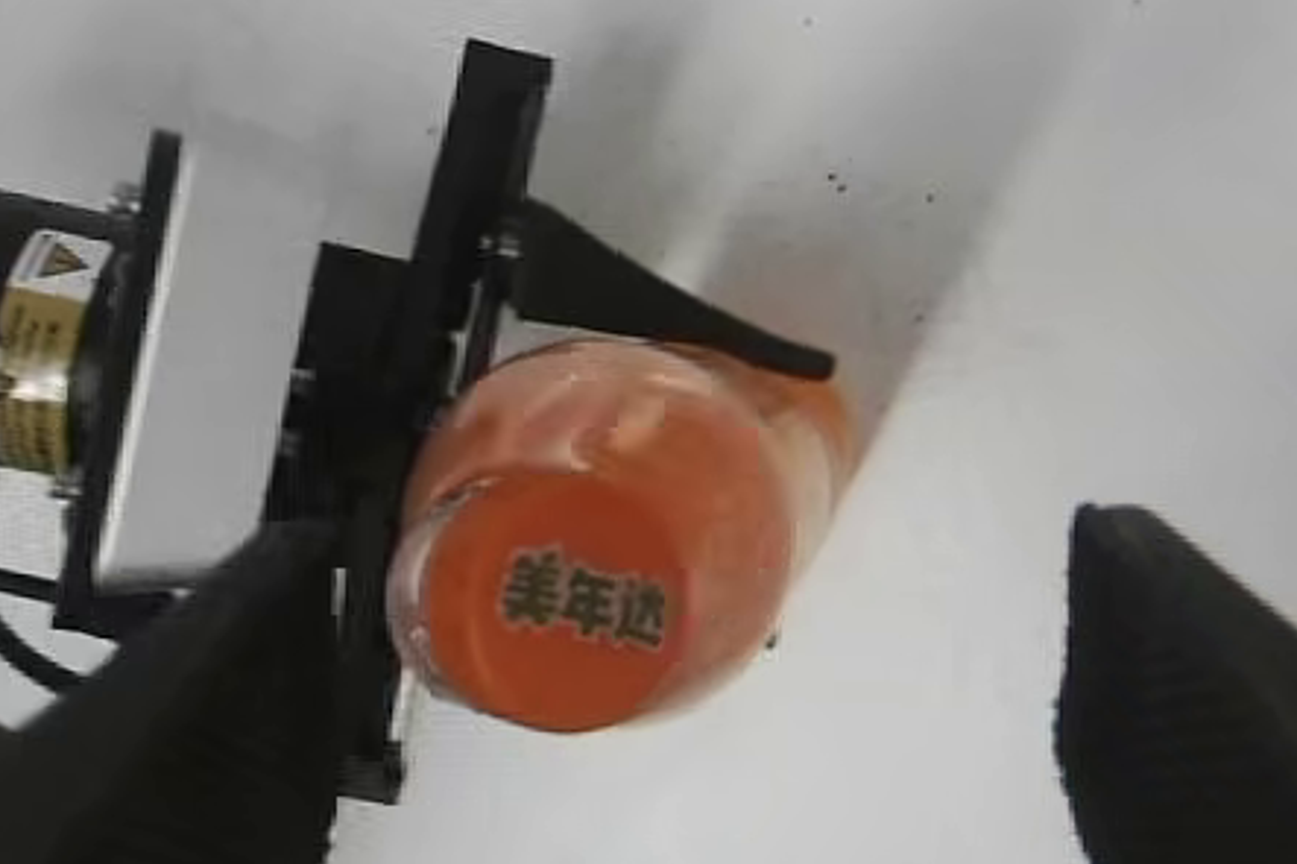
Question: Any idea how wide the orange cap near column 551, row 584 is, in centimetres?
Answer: Just about 3.0 centimetres.

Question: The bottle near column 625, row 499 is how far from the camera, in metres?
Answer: I'd estimate 0.166 metres.

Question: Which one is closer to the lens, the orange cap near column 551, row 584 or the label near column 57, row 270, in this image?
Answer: The orange cap is the nearer one.

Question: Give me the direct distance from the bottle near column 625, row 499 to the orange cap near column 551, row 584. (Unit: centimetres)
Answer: Just about 1.3 centimetres.

